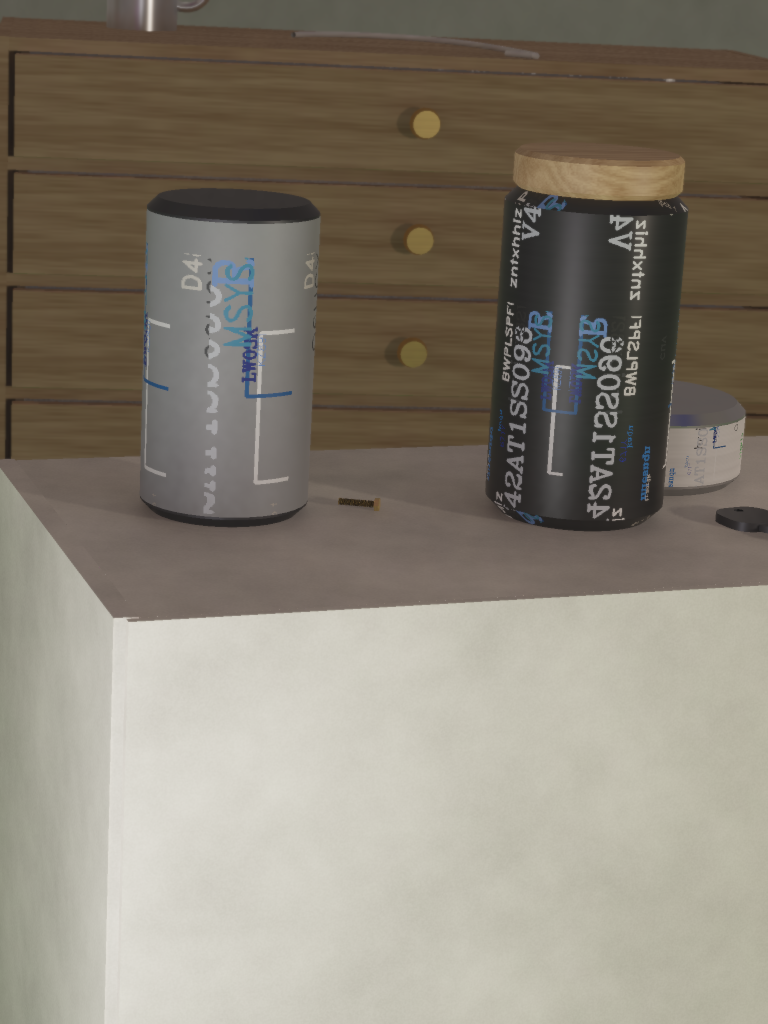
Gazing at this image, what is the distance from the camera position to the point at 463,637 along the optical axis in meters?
0.788

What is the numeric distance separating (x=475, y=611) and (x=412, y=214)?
1.277 m

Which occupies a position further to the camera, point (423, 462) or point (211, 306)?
point (423, 462)

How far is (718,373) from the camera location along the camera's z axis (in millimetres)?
2107

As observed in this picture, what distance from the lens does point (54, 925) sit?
2.823ft

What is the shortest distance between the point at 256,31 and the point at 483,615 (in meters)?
1.536

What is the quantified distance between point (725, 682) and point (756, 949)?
11.3cm

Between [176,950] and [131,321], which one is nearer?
[176,950]

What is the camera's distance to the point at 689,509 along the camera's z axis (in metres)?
0.925

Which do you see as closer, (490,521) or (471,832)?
(471,832)

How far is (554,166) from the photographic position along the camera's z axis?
85.0 centimetres

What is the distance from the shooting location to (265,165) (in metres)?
1.997

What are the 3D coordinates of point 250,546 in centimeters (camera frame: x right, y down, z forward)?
(-5.0, 1.3, 83.8)

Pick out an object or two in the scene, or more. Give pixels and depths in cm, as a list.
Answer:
- bolt (361, 503): 89.7 cm
- can (228, 355): 84.0 cm

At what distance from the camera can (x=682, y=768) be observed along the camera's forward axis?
0.833 metres

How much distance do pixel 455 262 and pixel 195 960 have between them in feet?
4.338

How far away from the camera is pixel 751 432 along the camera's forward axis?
2128 millimetres

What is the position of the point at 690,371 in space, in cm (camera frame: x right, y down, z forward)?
(28.6, -13.1, 210.3)
